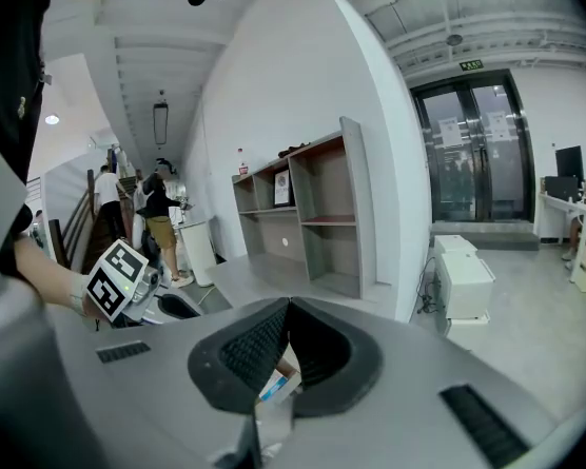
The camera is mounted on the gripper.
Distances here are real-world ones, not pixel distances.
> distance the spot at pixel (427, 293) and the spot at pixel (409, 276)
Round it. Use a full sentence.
Going straight from the spot at pixel (427, 293) to the spot at pixel (409, 276) covers 1.0m.
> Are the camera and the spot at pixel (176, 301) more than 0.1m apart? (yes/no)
Yes
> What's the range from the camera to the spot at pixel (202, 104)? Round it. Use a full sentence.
The spot at pixel (202, 104) lies at roughly 1.6m from the camera.
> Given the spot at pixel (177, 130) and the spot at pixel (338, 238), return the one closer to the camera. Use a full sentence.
Of the spot at pixel (177, 130) and the spot at pixel (338, 238), nearest the camera position is the spot at pixel (338, 238).
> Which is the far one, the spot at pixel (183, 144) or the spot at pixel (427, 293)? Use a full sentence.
Depth comparison of the spot at pixel (183, 144) and the spot at pixel (427, 293): the farther is the spot at pixel (183, 144).
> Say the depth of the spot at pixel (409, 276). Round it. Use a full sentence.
The distance between the lens and the spot at pixel (409, 276) is 0.7m.
